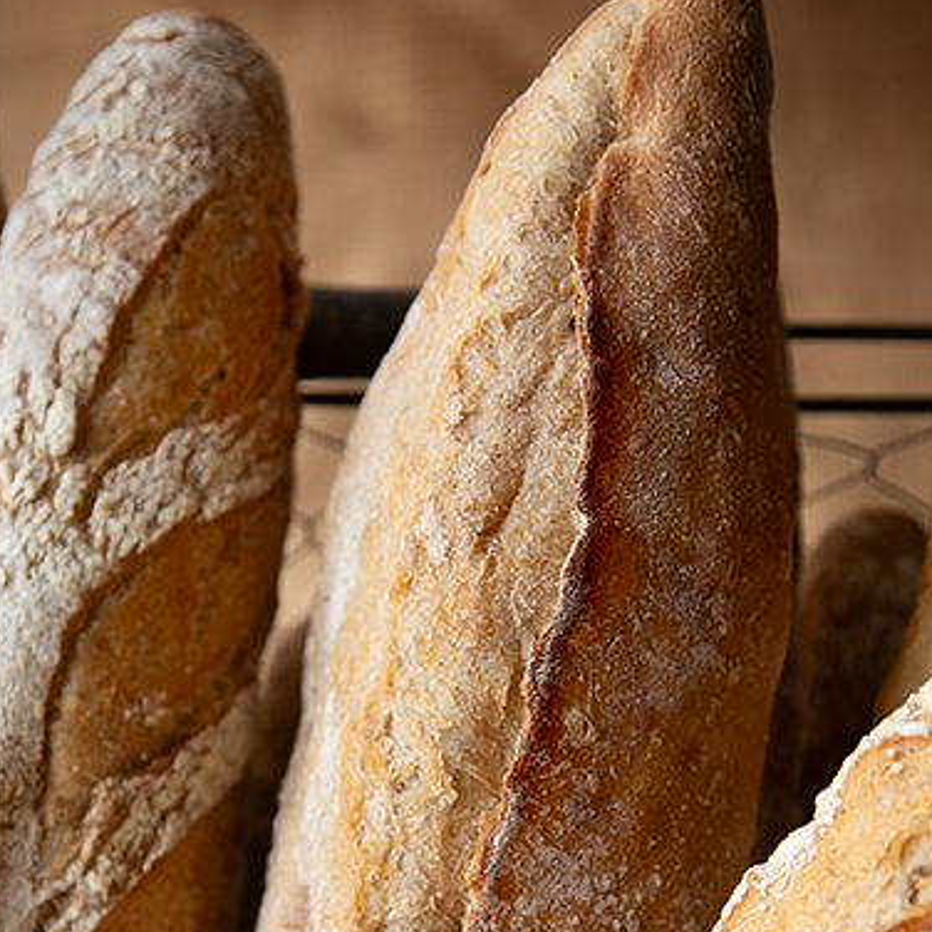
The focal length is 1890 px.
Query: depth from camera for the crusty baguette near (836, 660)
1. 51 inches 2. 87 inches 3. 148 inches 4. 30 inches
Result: 4
